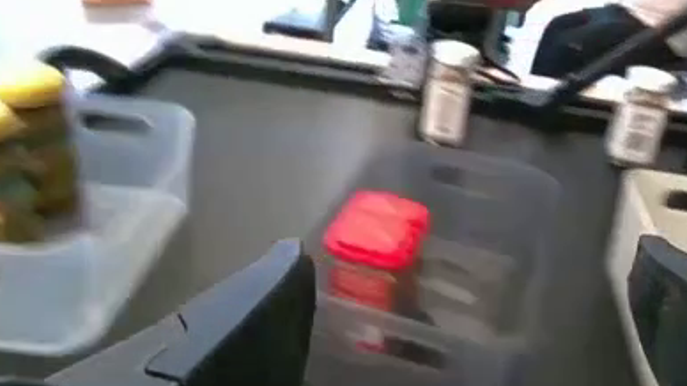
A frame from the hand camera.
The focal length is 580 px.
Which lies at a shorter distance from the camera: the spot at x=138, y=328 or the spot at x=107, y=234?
the spot at x=138, y=328

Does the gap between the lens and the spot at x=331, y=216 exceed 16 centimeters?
yes

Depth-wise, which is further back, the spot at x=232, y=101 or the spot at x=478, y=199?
the spot at x=232, y=101

